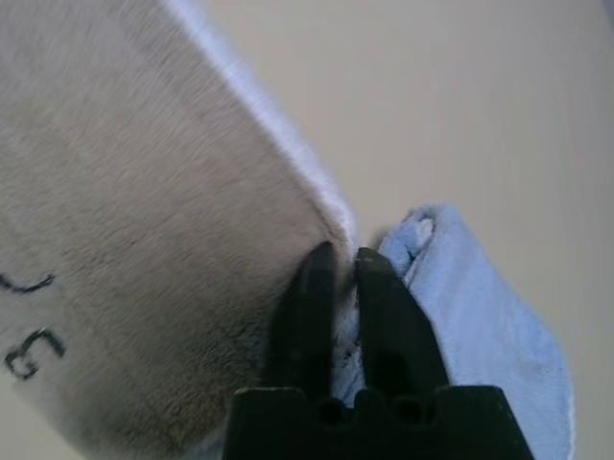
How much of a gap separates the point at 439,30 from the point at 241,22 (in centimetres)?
20.1

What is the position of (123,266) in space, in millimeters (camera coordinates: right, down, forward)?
(-57, 11, 119)

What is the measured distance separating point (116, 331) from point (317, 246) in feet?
0.23

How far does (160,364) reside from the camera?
0.12m

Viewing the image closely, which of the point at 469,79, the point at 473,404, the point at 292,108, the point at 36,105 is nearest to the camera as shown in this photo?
the point at 473,404

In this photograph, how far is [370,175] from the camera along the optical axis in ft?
0.70

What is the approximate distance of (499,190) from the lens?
0.31 m

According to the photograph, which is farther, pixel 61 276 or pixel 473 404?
pixel 61 276

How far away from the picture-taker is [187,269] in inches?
4.92

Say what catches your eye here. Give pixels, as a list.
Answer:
- light blue towel [470, 317]

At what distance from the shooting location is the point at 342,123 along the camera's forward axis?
0.21m

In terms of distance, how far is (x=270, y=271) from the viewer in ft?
0.43

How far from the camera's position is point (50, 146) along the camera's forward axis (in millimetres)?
112

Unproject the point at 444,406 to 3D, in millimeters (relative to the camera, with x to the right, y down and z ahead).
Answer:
(24, 30, 64)

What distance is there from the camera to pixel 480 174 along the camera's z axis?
296 mm

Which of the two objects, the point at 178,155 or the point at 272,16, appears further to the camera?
the point at 272,16

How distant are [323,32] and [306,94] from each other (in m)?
0.05

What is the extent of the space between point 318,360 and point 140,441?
7.1 cm
